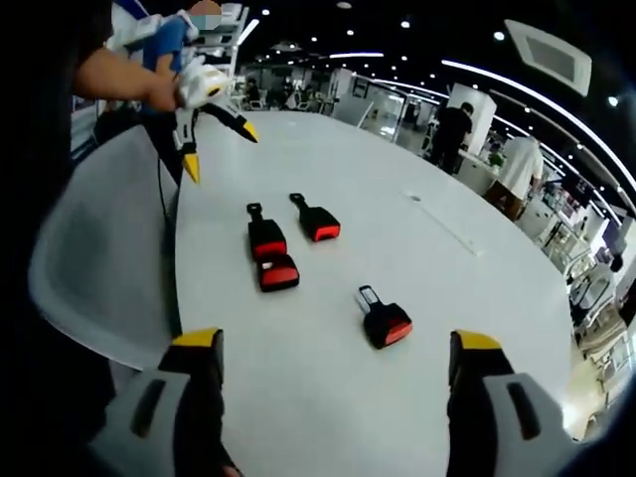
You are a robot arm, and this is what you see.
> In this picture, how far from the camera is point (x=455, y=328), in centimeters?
I'd estimate 25.6 cm.
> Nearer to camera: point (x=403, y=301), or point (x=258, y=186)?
Closer: point (x=403, y=301)
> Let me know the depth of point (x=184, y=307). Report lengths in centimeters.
It's about 20.6 cm away.
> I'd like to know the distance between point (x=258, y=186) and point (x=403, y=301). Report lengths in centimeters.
Straight line: 38.2 cm.
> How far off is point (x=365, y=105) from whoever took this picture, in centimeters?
Approximately 140.2 cm.
